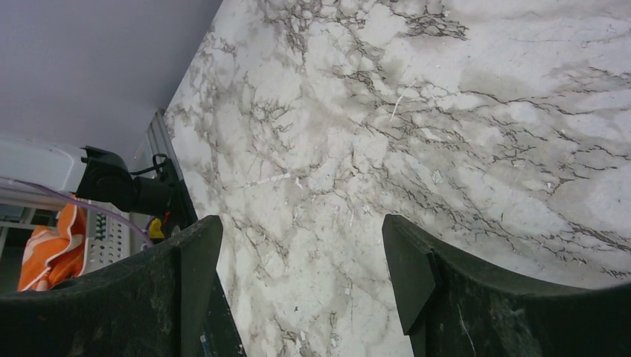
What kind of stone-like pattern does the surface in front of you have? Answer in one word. Marble
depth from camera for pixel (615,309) ~3.9 cm
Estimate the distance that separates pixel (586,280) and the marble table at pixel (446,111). ~14.4 cm
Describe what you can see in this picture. Two black gripper fingers are over a white and grey veined surface that is mostly bare, with a black device, a purple cable, and something orange and white off to the left.
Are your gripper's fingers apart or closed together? The gripper's fingers are apart.
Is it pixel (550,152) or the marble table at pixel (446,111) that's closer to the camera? pixel (550,152)
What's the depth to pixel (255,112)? ~45.6 cm
